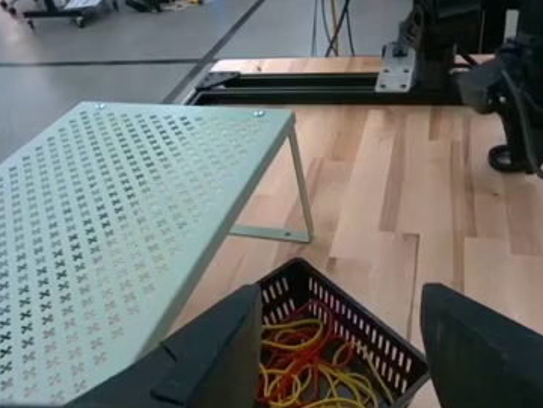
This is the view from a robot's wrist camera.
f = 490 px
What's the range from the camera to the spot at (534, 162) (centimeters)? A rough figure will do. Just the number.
50
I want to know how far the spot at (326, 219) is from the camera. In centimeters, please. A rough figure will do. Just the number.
54
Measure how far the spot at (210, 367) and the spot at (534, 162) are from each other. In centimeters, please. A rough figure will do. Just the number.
52
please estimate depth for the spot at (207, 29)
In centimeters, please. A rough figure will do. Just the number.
384
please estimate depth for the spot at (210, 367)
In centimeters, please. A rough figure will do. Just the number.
7
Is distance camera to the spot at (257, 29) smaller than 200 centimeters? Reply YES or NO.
NO
